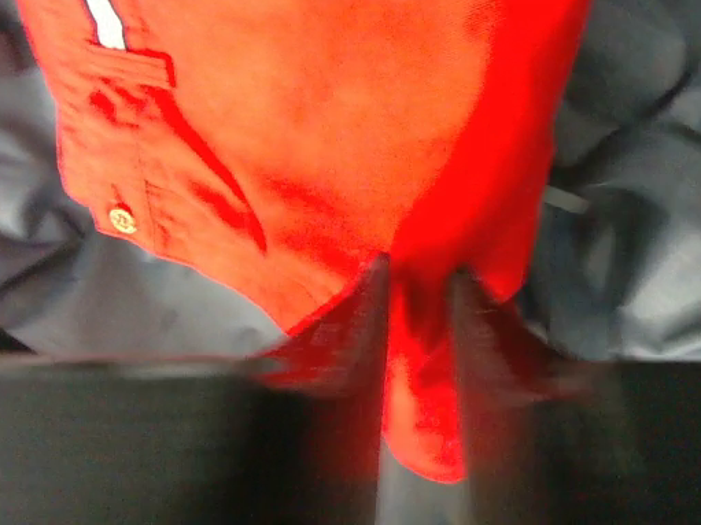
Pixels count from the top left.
### How far would my fingertips travel in a straight line to get to the red garment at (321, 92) (inches)?
2.8 inches.

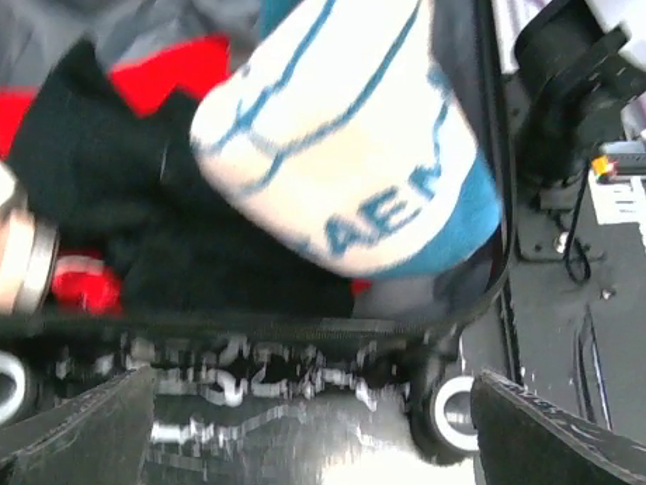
### How far would my fingertips travel in a straight line to get to the red cloth at (193, 65) (inches)?
17.0 inches.

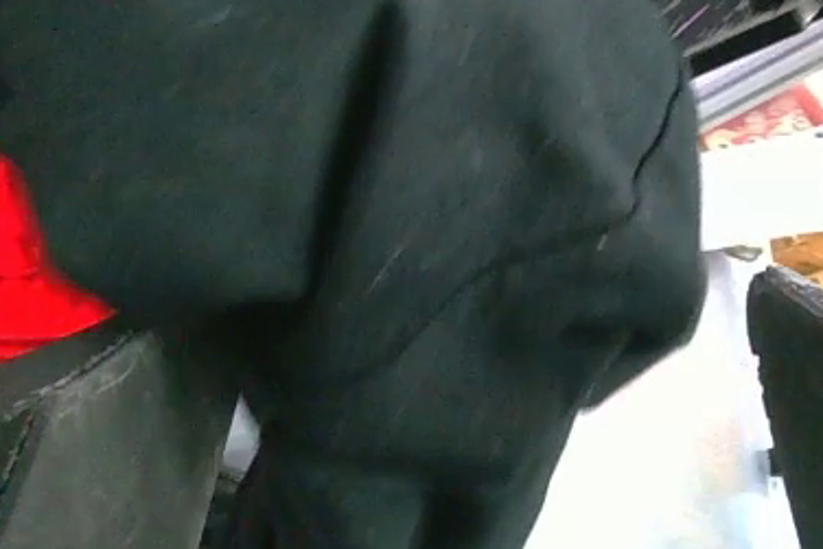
### How far would my fingertips travel in a straight line to get to the black garment at (340, 108) (inches)?
2.3 inches.

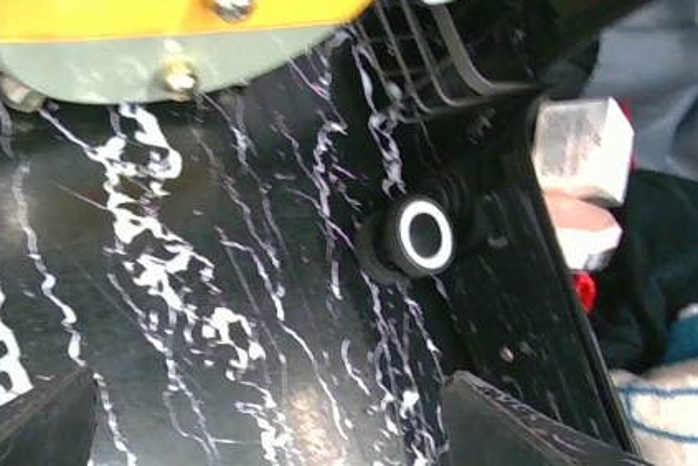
### How far would my fingertips travel in a straight line to get to the black garment at (670, 265) (inches)?
14.6 inches.

